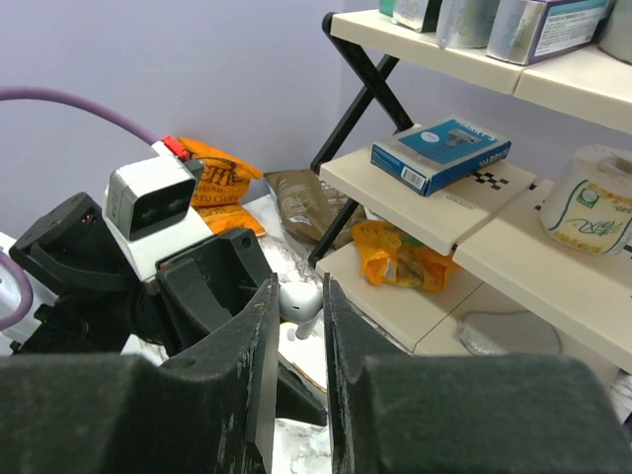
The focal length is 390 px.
How far into the scene is the point at (129, 198), counting from the camera (mm)?
203
Find the distance between the point at (344, 359) and the point at (79, 172). Report lengths in mm.
720
How far does the point at (215, 31) lie from the point of view of this shot (mm)?
682
Tell me the distance between the point at (215, 31) and the point at (5, 223). Report lengths in mm.
475
Can you tell how far the point at (5, 223) is from the camera (mm)?
616
Give me the depth of the point at (79, 172). Report lengths in mm.
651
Compute the depth of the point at (135, 367) in camera coordinates. Report lengths in mm.
41
Tell me the distance from the viewpoint to the point at (70, 114). Report lengths in mm.
600
